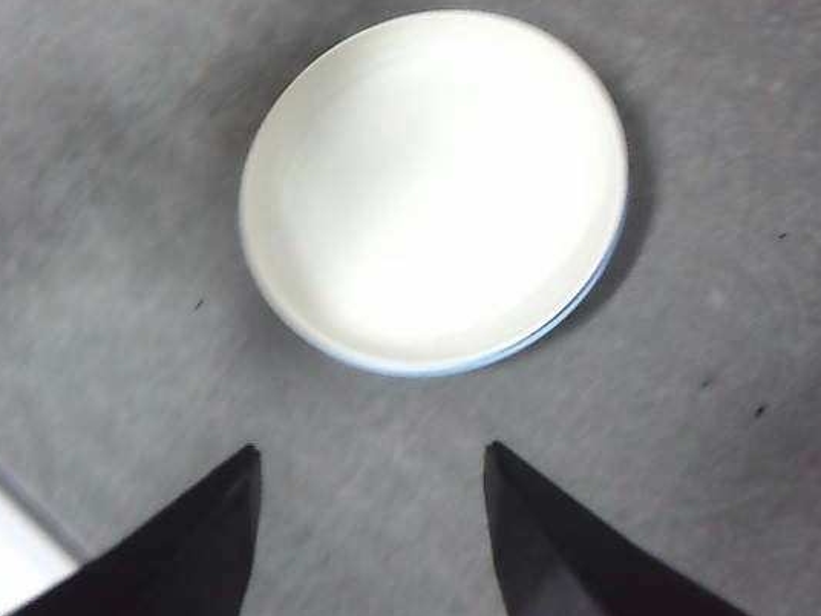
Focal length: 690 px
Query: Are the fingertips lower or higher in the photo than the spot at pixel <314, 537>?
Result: Higher.
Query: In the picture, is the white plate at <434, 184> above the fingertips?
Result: Yes.
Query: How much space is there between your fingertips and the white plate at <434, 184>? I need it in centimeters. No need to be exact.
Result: Approximately 28 centimeters.
